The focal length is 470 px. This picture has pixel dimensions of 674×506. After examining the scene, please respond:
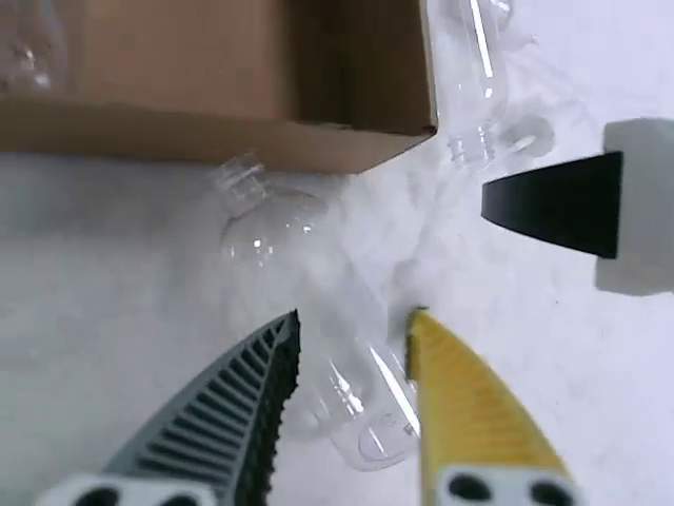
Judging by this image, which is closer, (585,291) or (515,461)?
(515,461)

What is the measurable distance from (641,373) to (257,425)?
0.873 ft

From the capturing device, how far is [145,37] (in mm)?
204

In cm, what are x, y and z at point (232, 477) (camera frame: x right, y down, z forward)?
(-1.8, 3.7, 8.0)

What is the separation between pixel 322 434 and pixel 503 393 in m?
0.108

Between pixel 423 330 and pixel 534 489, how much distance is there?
53 millimetres

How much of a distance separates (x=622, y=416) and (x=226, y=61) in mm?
277

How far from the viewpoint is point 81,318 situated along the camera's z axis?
163mm

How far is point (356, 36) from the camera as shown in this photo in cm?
22.6

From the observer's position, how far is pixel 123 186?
0.180 metres

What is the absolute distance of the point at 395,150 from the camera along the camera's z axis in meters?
0.193

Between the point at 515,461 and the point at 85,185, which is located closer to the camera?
the point at 515,461

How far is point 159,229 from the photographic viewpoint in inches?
7.15

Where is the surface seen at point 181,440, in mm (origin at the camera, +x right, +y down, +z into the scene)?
(-29, 34, 87)

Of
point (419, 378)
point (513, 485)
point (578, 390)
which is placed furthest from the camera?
point (578, 390)

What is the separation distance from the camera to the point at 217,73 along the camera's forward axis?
0.707 ft

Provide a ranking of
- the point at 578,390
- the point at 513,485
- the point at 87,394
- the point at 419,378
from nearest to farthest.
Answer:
the point at 513,485, the point at 419,378, the point at 87,394, the point at 578,390

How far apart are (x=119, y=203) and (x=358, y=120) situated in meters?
0.113

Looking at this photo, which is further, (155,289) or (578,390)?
(578,390)

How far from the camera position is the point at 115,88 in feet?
0.634

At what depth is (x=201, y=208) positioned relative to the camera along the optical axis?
7.48 inches

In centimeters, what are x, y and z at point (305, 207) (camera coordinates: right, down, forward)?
(-1.5, -2.1, 21.0)
